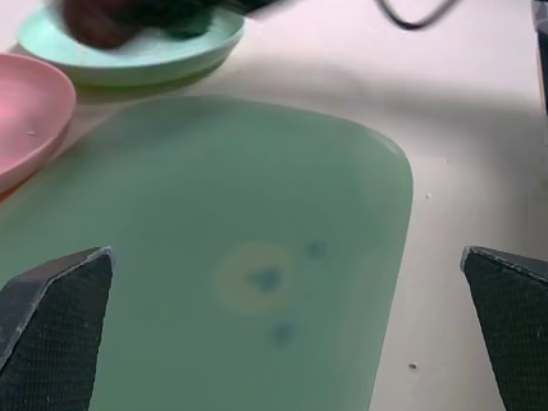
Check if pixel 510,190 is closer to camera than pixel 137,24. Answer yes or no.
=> no
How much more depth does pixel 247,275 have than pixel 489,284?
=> Roughly 14.4 centimeters farther from the camera.
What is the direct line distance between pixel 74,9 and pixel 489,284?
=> I get 24.5 centimeters.
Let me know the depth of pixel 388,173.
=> The camera is 30.9 centimeters from pixel 388,173.
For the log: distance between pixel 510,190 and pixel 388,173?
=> ~7.1 centimeters
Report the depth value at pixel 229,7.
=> I'd say 28.7 centimeters.
